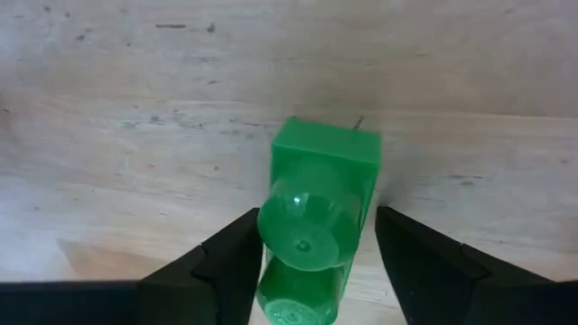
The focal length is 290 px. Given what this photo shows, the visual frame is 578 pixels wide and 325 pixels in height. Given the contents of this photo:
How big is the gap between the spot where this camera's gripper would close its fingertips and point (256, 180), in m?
0.028

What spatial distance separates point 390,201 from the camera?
103 millimetres

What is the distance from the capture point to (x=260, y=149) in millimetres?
107

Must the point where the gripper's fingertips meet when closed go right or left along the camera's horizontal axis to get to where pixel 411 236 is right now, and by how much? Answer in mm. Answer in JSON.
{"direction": "right", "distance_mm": 23}

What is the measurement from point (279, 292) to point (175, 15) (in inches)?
3.50

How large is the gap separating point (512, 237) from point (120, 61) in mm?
149

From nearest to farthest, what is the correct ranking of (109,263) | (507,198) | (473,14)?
(473,14), (507,198), (109,263)

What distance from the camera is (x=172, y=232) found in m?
0.146

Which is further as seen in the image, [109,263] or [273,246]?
[109,263]

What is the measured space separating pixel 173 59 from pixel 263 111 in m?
0.035

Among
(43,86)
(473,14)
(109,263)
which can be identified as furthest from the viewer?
(109,263)

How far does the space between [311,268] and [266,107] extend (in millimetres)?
52

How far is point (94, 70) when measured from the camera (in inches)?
4.27

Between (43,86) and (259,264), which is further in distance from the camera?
(43,86)

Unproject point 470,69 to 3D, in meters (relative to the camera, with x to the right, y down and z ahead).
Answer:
(0.047, -0.025, 0.076)

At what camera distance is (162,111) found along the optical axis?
11.0 cm

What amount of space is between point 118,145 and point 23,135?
0.056m

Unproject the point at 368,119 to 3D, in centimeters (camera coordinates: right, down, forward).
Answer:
(2.4, -1.4, 9.1)

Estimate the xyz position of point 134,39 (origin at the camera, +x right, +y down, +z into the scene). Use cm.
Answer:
(-5.3, -4.3, 9.8)

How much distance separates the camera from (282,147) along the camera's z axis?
0.273 ft

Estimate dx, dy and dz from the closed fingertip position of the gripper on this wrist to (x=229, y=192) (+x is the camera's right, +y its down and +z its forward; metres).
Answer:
(-0.036, -0.008, 0.012)

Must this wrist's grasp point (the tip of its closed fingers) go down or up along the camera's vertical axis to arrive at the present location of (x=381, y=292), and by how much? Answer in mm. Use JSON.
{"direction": "down", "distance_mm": 37}

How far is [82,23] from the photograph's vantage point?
0.326 ft

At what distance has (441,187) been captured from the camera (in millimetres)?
95

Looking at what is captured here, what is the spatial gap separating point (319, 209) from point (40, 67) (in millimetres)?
125

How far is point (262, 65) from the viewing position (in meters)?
0.091

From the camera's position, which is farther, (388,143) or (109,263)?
(109,263)
